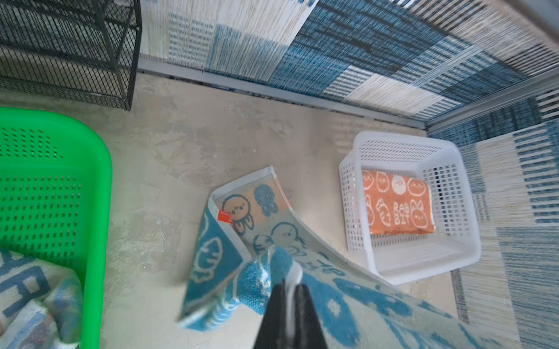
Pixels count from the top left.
Q1. Which sits closer to the camera, the point at <395, 216> or the whitish towel near <11, 312>, in this frame?
A: the point at <395, 216>
B: the whitish towel near <11, 312>
A1. B

Q2. In this picture, how far from the camera is the point at <190, 271>?
A: 0.844 metres
B: 0.402 metres
C: 0.191 metres
D: 1.774 metres
A2. B

Q3. Tell me by how much the point at <533, 331> is farther from the camera than the point at <204, 18>.
A: 0.156 metres
B: 0.250 metres
A3. A

Q4. closer one? the point at <100, 194> / the point at <465, 316>
A: the point at <465, 316>
B: the point at <100, 194>
A4. B

Q5. Say the depth of the point at <245, 28>.
A: 0.403 metres
B: 0.640 metres
C: 0.253 metres
D: 0.159 metres
A5. A

